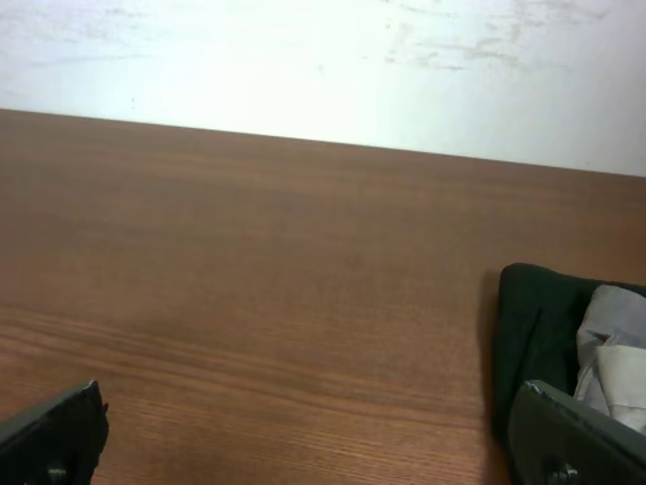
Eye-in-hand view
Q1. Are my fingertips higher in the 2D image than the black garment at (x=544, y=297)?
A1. no

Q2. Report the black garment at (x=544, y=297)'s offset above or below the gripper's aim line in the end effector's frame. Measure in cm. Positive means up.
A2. -10.9

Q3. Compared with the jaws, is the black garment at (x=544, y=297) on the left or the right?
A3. right

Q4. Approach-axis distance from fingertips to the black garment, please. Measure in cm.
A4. 21.9

